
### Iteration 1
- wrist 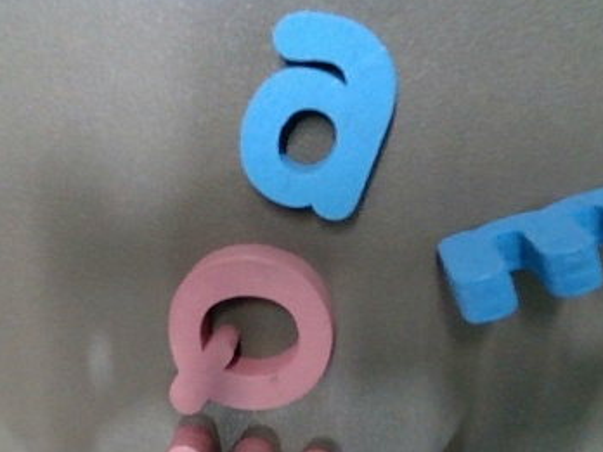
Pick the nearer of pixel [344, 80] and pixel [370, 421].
Pixel [344, 80] is closest.

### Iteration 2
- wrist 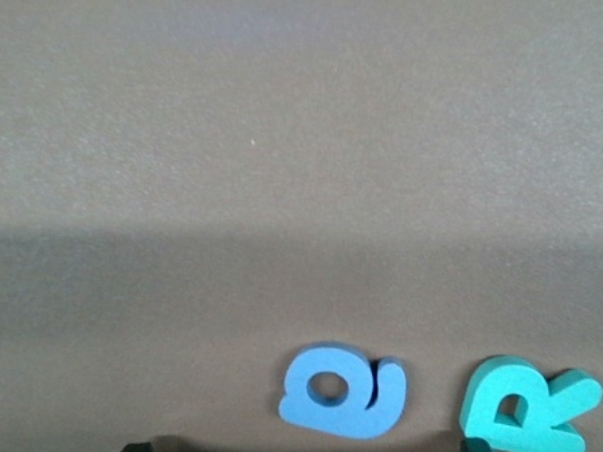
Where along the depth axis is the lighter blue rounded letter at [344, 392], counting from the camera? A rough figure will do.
Depth: 141mm.

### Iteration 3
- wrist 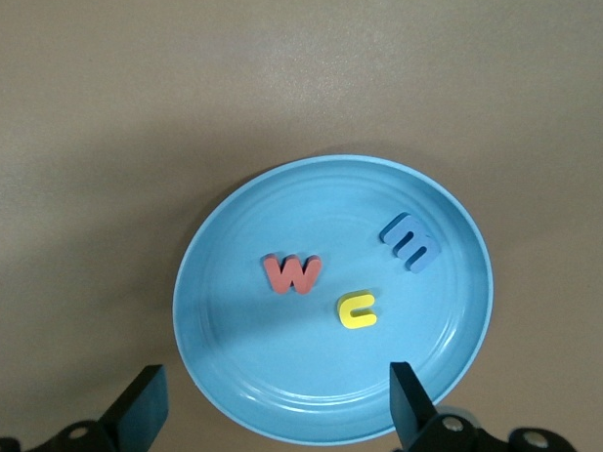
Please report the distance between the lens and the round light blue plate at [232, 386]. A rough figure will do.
I'd estimate 248mm.

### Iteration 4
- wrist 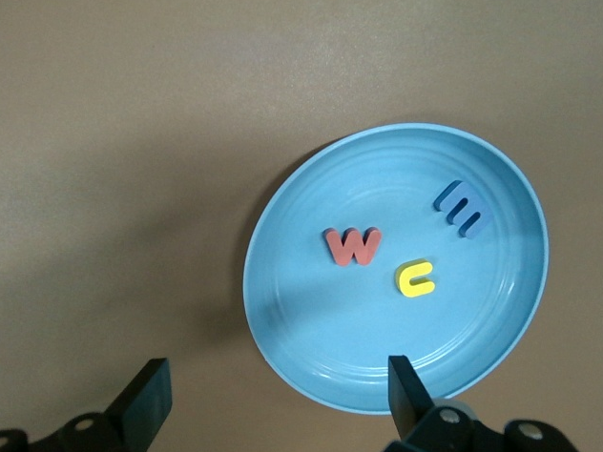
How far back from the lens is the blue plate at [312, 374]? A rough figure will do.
I'd say 251mm.
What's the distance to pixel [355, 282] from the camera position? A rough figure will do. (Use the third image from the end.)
It's roughly 143mm from the lens.
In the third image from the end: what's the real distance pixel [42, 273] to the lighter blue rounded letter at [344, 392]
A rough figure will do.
90mm or so.
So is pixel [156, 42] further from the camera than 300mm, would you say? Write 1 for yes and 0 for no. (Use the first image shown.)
0
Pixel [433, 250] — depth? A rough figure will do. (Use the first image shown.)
It's 127mm away.
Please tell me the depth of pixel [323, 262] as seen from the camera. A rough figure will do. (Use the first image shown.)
I'd estimate 129mm.
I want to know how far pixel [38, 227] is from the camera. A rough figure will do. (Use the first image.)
Depth: 130mm.
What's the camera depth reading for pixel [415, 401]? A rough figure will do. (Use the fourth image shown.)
About 114mm from the camera.
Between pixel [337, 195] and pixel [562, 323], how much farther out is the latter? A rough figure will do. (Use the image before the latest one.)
By about 47mm.
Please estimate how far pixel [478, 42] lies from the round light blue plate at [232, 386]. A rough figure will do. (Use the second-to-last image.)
It comes to 260mm.
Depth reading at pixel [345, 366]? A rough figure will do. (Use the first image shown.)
Looks like 135mm.
